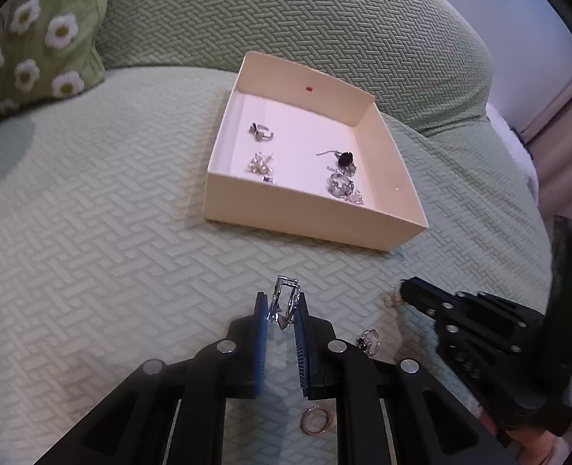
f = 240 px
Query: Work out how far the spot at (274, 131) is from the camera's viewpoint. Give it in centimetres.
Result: Looks like 23.6 cm.
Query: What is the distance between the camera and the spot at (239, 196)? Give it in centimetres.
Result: It's about 13.9 cm away.
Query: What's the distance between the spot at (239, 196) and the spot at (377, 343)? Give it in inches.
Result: I'd say 5.9 in.
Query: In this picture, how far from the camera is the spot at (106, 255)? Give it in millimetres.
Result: The depth is 124 mm.
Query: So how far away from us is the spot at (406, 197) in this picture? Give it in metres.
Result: It's about 0.199 m away.
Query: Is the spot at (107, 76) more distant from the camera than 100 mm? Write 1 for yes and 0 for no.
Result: 1
